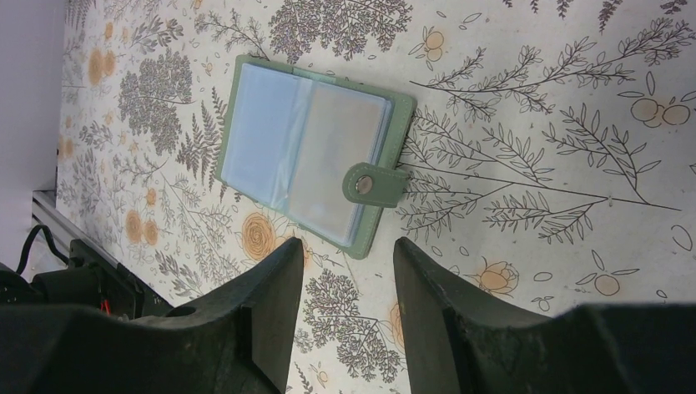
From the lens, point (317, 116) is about 235 mm away.
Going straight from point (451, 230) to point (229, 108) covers 200 mm.
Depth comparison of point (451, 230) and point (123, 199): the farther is point (123, 199).
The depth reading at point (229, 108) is 291 mm.
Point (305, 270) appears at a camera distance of 262 mm.
